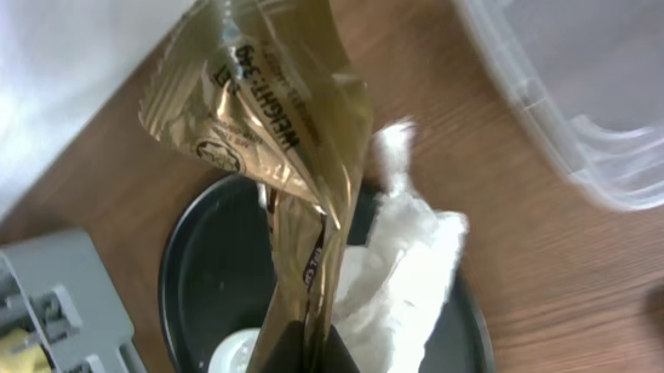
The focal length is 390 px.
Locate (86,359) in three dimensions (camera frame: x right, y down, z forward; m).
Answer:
(-0.297, 0.209, 0.450)

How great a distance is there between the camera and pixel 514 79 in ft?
0.664

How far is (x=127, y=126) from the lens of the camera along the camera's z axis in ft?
1.508

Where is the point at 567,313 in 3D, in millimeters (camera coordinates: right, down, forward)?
(176, 95, 299)

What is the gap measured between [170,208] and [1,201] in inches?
13.10

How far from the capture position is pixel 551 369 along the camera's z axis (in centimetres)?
30.9

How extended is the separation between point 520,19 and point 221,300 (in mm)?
386

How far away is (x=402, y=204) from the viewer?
32.9 centimetres

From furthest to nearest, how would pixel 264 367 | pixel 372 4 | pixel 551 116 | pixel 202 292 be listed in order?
pixel 202 292, pixel 372 4, pixel 551 116, pixel 264 367

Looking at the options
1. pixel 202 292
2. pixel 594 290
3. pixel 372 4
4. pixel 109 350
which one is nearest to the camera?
pixel 594 290

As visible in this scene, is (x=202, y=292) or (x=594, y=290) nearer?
(x=594, y=290)

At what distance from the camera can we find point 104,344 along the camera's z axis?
1.554 feet

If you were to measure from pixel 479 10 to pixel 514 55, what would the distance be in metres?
0.029

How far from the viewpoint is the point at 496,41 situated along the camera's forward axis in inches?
7.96

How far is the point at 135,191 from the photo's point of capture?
47.0 cm

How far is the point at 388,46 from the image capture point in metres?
0.325

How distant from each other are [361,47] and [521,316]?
0.252m

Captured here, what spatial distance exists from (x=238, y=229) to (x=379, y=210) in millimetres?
160

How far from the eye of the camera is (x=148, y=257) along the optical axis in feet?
1.569

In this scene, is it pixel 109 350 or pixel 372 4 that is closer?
pixel 372 4

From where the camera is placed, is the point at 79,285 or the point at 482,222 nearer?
the point at 482,222

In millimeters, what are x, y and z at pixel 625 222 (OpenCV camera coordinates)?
(200, 25, 278)
